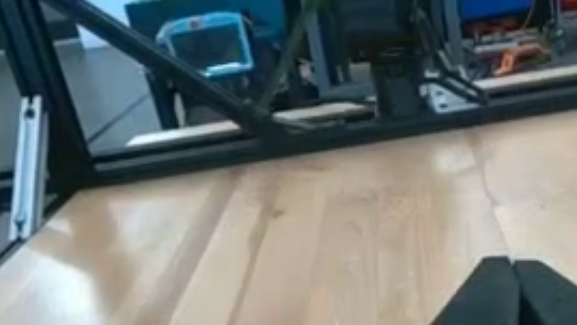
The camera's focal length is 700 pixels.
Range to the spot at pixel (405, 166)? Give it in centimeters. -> 67.2
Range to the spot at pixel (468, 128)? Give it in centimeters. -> 74.4
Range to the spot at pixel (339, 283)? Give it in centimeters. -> 49.0
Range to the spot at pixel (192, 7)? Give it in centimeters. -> 280.8
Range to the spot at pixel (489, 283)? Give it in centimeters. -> 9.0
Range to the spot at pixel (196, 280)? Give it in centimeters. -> 54.7
